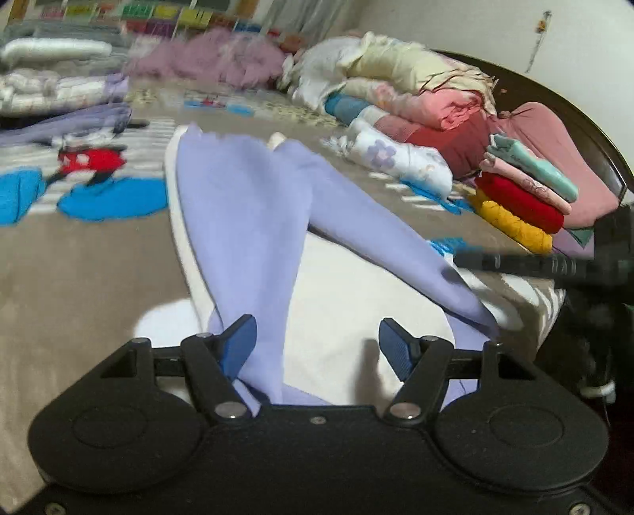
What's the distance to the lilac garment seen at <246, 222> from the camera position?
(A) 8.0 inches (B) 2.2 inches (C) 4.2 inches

A

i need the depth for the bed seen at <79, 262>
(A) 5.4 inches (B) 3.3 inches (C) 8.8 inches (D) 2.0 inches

A

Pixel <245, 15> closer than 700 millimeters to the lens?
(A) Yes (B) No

B

